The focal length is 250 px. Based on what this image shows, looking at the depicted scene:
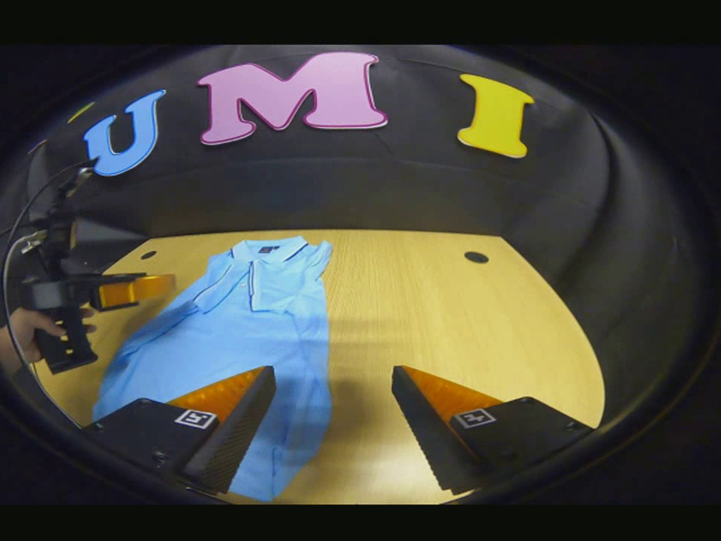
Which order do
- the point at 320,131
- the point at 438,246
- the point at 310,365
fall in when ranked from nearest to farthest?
the point at 310,365, the point at 320,131, the point at 438,246

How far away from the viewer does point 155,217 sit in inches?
21.63

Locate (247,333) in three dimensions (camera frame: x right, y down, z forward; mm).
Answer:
(-165, 105, 314)

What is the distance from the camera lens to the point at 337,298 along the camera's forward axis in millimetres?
406

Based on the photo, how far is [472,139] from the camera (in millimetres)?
427

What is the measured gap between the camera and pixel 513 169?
1.546 ft

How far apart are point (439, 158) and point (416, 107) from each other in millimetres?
148

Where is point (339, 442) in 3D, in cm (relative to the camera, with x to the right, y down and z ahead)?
(-1.4, 19.9, 18.4)

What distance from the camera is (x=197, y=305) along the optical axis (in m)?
0.343

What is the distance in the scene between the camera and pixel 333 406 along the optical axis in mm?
225

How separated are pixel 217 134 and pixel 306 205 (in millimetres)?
317

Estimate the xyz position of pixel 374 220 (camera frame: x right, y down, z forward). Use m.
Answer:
(0.039, -0.151, 0.627)

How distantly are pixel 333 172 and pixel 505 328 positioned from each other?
506 mm

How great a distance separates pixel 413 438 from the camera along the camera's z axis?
0.189 m

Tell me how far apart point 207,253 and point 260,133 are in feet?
1.225

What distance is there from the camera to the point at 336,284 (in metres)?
0.442

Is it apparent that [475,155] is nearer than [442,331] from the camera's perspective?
No

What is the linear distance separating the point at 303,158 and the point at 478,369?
0.562 m

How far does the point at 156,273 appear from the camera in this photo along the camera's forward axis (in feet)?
1.486

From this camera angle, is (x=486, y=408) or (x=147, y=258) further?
(x=147, y=258)

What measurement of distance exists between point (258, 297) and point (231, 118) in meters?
0.461

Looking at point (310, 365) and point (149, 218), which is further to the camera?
point (149, 218)

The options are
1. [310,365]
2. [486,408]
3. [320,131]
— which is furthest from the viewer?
[320,131]
